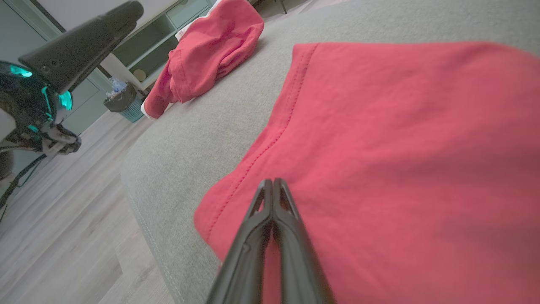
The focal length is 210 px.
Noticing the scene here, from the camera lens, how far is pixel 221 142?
9.30 inches

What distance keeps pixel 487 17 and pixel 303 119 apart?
0.635 ft

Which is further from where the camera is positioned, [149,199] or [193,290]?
[149,199]

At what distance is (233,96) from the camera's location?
0.29 metres

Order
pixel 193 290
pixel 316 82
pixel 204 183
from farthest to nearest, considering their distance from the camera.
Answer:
pixel 204 183, pixel 193 290, pixel 316 82

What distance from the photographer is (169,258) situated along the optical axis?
19.5cm

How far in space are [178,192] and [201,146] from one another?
0.203ft

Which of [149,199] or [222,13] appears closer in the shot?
[149,199]

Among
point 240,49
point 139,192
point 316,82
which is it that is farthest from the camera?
point 240,49

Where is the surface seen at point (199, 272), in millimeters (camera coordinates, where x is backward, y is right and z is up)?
(-164, -56, -82)

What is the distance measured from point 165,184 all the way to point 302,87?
21.5 cm

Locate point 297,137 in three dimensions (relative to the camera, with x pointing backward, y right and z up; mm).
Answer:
(-107, 14, 16)

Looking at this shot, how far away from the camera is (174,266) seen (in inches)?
7.36

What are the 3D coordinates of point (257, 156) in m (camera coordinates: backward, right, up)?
(-0.114, -0.007, 0.007)

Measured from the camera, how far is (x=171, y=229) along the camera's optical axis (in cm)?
21.2

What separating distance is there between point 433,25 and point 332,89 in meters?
0.16

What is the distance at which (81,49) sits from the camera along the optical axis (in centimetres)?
12.5

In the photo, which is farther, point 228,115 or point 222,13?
point 222,13

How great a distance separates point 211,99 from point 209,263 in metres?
0.25

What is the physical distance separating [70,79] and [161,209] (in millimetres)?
154

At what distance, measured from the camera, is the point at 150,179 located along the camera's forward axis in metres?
0.29

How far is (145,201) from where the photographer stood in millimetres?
275

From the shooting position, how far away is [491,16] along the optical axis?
15.4cm
